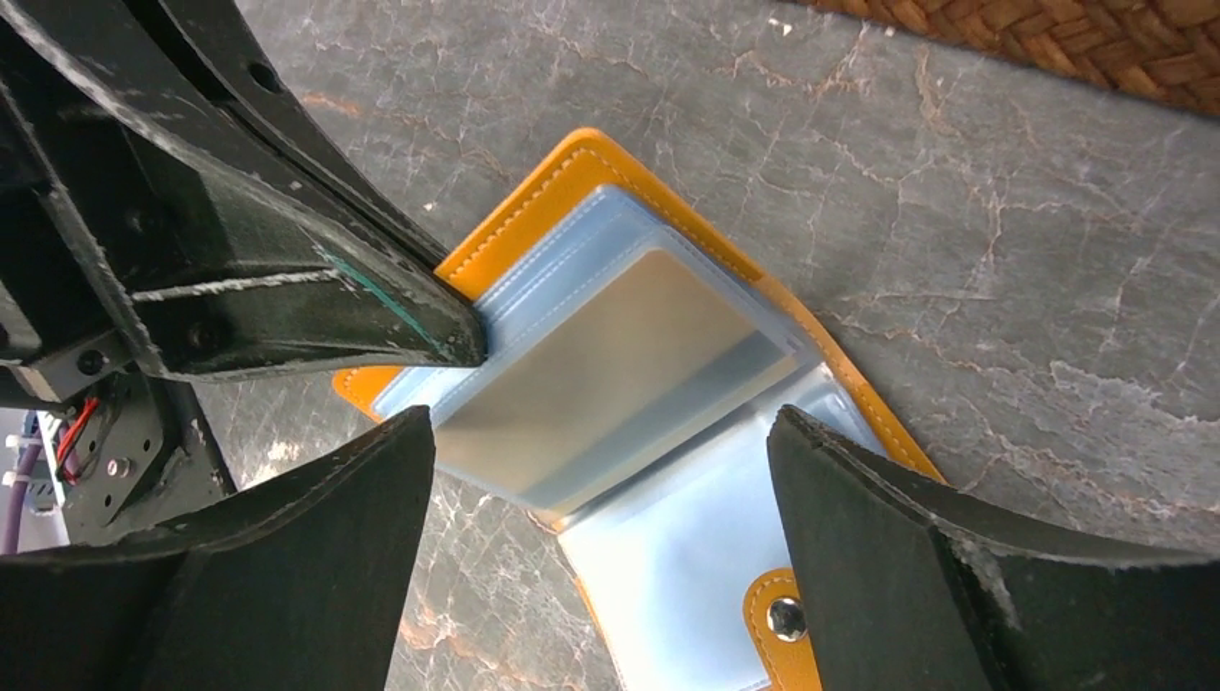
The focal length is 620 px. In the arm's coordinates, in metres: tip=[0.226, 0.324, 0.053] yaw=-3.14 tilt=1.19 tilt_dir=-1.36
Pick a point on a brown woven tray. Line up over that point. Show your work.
Brown woven tray: pixel (1132, 46)
Spot straight below the gripper: (612, 420)
Gap right in the picture ~ 0.119 m
Gap up in the picture ~ 0.075 m
Picture right, in the arm's axes = (cos(yaw), sin(yaw)) = (cos(-3.14), sin(-3.14)) = (-1.000, -0.002)
Picture up, in the arm's axes = (-sin(yaw), cos(yaw)) = (0.002, -1.000)
Move = gap right * picture right + gap up * picture up = 0.119 * (-1.000, -0.002) + 0.075 * (0.002, -1.000) = (-0.119, -0.075) m
Goal = tip + move = (0.226, 0.324) + (-0.119, -0.075) = (0.107, 0.249) m
Distance to move = sqrt((-0.119)**2 + (-0.075)**2) = 0.141 m
Lined up before the move (within 0.02 m)? 0.141 >= 0.02, so no
